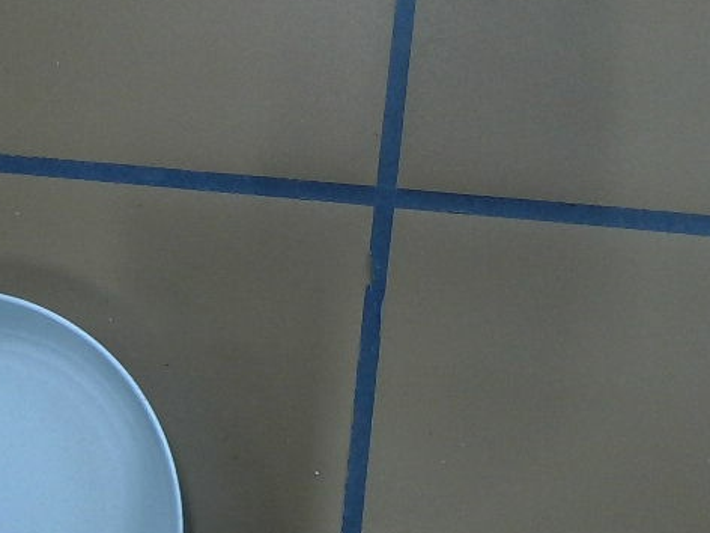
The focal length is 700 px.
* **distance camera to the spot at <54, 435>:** 357 mm
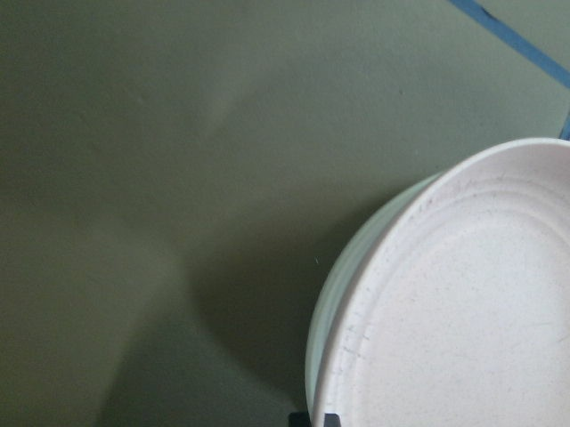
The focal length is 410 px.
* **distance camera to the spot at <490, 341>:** 213 mm
